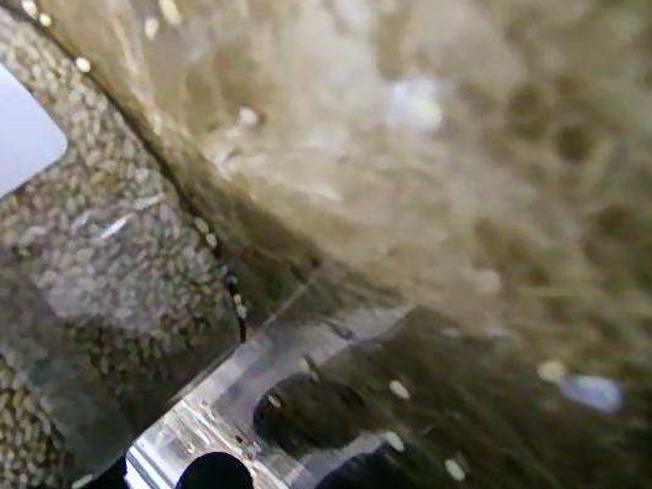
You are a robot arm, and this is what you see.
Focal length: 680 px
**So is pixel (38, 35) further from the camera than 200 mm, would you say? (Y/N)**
N.

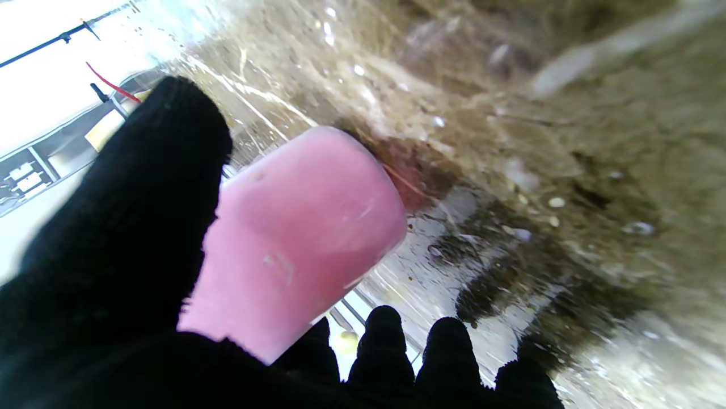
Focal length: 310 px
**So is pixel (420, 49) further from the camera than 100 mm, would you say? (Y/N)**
N.

